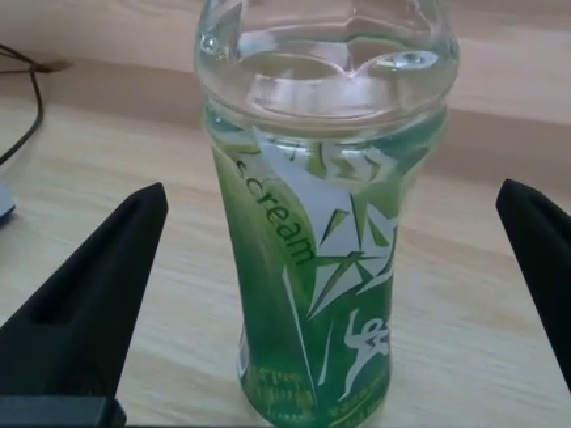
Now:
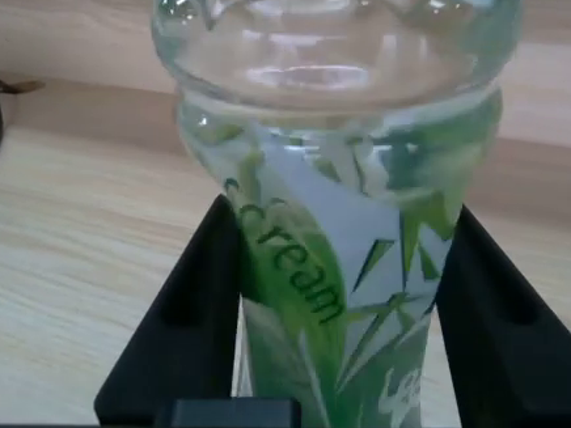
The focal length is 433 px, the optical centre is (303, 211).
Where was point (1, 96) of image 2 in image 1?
[37, 75]
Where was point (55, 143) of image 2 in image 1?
[91, 118]
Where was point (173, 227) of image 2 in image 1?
[199, 190]
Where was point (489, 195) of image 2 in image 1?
[479, 165]
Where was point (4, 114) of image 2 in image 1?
[42, 92]
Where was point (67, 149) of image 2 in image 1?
[103, 124]
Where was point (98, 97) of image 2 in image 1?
[125, 76]
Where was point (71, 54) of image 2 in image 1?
[98, 35]
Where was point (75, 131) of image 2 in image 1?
[108, 108]
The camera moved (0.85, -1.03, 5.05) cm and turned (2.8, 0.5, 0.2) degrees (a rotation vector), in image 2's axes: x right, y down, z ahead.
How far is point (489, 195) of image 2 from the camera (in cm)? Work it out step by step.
In image 1: (479, 165)
Lens distortion: small
Without the rotation = (479, 165) rotated by (-2.8, -0.5, -0.2) degrees = (474, 186)
Shift in x = 474 - 489 = -15 px
Pixels from centre = 474 - 303 = 171 px
Depth = (focal length * move right - pixels from centre * move ahead) / shift = (433 * 0.85 - 171 * 5.05) / (-15) = (368.05 - 863.55) / (-15) = -495.5 / (-15) = 33.0 cm
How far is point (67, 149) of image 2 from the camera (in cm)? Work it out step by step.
In image 1: (103, 124)
Lens distortion: small
Without the rotation = (103, 124) rotated by (-2.8, -0.5, -0.2) degrees = (100, 146)
Shift in x = 100 - 67 = 33 px
Pixels from centre = 100 - 303 = -203 px
Depth = (focal length * move right - pixels from centre * move ahead) / shift = (433 * 0.85 - (-203) * 5.05) / 33 = (368.05 - (-1025.15)) / 33 = 1393.2 / 33 = 42.2 cm
